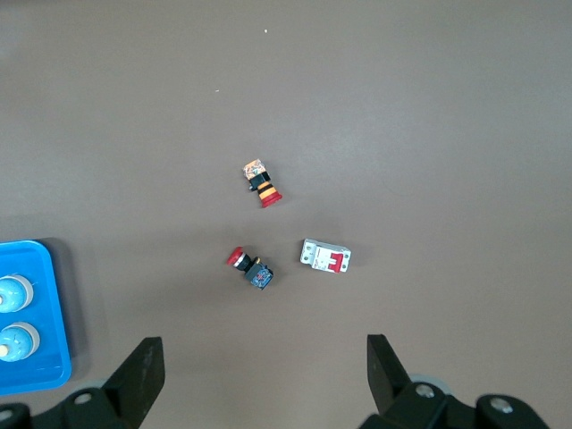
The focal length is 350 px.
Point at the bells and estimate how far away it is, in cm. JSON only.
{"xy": [13, 292], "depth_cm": 57.5}
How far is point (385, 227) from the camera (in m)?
0.608
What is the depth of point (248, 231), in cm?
60.5
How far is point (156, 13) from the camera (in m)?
0.567
